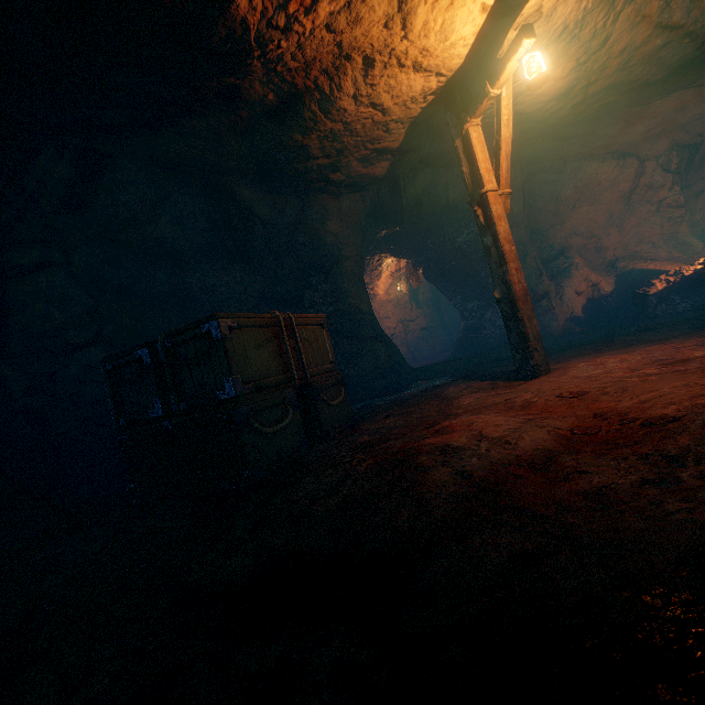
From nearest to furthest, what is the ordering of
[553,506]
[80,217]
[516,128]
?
[553,506] < [80,217] < [516,128]

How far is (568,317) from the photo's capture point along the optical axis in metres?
11.3

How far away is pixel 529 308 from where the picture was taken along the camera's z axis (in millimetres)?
5199

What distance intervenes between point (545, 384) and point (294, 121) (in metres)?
5.34

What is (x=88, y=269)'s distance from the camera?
6.33 m

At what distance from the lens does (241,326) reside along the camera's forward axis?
3.70 metres

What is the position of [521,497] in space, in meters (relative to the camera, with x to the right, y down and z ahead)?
(0.90, 0.77, 1.88)

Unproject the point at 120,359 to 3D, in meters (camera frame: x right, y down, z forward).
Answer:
(-2.73, 0.08, 4.15)

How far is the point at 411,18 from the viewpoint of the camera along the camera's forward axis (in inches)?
158

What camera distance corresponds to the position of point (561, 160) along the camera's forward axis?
34.3 feet

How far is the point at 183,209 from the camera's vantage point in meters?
6.97

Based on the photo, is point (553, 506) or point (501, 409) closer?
point (553, 506)

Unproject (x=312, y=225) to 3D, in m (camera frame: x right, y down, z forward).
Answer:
(-0.96, -3.05, 8.45)

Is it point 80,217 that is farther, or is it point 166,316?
point 166,316

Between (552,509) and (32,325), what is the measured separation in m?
7.34

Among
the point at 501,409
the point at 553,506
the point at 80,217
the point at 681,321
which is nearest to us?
the point at 553,506

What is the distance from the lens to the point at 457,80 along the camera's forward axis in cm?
538

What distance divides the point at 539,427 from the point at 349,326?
20.9 feet

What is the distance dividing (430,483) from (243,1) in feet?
15.0

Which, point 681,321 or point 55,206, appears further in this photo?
point 681,321

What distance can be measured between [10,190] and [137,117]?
1.99m

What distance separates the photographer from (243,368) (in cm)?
361

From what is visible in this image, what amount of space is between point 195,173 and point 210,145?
2.90ft
